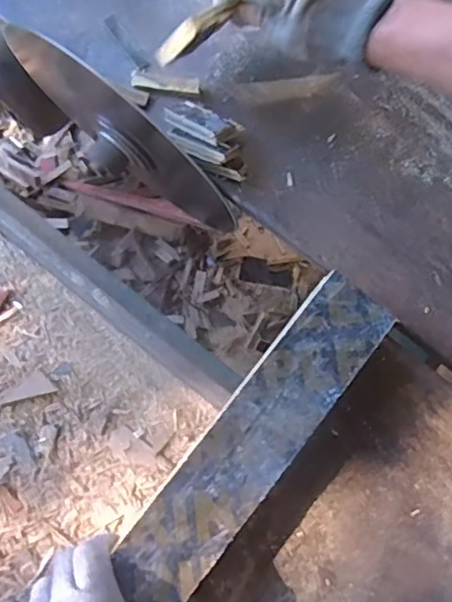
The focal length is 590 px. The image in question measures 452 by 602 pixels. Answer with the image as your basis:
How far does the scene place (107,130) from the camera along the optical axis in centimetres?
57.8

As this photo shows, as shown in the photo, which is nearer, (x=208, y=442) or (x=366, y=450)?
(x=208, y=442)

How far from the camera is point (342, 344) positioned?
45.8 centimetres

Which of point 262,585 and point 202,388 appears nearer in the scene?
point 262,585

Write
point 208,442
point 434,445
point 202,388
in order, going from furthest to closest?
point 202,388, point 434,445, point 208,442

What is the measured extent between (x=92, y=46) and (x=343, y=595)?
0.530 m

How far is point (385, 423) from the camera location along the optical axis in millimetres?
514

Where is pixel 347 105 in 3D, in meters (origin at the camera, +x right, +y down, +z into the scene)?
(0.116, -0.187, 0.548)

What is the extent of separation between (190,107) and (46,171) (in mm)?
567

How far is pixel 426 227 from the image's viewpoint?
1.745 ft

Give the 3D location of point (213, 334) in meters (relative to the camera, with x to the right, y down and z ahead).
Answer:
(-0.018, 0.051, 0.944)

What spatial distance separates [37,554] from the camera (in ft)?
1.852

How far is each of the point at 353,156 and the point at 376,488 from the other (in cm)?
29.3

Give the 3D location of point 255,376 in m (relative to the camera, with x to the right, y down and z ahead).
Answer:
(0.023, 0.056, 0.457)

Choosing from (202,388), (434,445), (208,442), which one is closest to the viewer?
(208,442)

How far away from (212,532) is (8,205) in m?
0.364

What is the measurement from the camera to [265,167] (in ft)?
1.749

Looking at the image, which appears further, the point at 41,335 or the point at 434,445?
the point at 41,335

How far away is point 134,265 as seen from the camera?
3.167ft

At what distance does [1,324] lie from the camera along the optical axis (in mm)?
580

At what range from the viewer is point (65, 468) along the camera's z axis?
0.567 m

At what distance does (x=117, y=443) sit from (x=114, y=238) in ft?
1.608

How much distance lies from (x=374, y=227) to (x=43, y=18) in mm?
374
